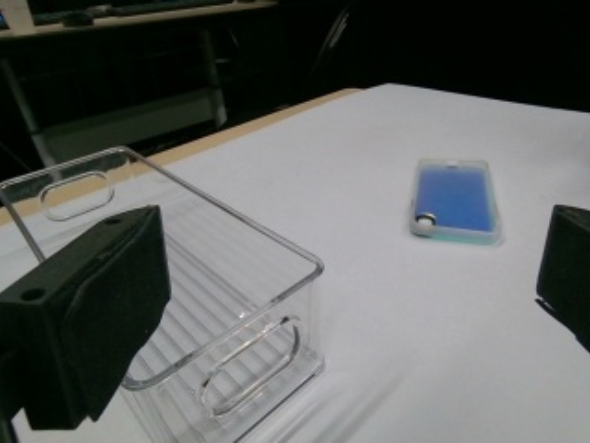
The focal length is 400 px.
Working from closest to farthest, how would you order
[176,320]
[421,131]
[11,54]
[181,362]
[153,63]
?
[181,362]
[176,320]
[421,131]
[11,54]
[153,63]

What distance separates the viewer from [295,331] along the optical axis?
0.658 ft

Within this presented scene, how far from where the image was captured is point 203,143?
613 millimetres

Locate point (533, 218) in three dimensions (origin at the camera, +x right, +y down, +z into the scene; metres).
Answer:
(0.211, -0.002, 0.336)

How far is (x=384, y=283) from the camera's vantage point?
0.287 meters

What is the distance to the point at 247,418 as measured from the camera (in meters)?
0.207

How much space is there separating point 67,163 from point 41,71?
1.498m

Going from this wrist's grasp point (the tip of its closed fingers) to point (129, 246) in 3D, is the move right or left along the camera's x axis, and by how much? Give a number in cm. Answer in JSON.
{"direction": "left", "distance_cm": 5.1}

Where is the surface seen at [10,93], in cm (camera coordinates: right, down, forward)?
(-94.5, -42.8, 140.7)

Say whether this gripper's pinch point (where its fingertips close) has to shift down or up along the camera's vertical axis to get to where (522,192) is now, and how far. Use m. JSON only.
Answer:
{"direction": "up", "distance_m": 0.030}

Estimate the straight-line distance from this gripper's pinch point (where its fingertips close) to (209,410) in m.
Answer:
0.117

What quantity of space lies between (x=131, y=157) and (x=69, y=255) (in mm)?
303

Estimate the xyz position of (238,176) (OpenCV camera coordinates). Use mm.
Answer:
(-63, -51, 463)

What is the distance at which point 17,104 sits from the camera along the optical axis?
1424mm

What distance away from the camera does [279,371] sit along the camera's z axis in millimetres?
203

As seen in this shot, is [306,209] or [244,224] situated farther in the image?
[306,209]

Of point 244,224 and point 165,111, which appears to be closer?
point 244,224

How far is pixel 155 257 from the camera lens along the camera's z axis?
0.297ft

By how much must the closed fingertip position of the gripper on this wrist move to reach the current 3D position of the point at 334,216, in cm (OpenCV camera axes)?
(1.9, -0.6, 26.1)

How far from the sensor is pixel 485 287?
27.4 cm

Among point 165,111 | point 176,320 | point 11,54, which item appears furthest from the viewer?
point 165,111

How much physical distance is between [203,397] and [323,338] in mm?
101

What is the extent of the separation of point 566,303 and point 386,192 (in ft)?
1.069

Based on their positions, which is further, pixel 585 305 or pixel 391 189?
pixel 391 189

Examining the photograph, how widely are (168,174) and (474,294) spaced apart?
23.8cm

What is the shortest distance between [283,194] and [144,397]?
0.927 feet

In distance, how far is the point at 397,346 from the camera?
0.240 m
